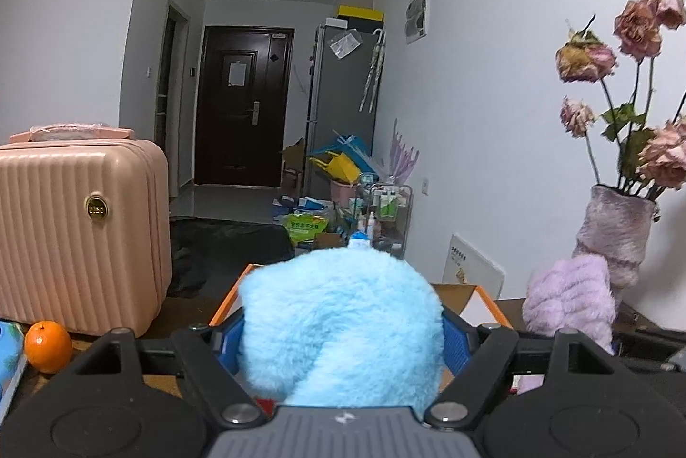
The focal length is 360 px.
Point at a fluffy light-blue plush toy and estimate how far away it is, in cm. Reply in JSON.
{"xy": [341, 328], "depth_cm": 11.8}
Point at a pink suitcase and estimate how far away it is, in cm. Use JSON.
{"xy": [67, 233], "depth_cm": 30.0}
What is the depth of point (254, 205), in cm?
383.5
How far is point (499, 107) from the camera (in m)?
1.193
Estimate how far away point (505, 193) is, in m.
1.160
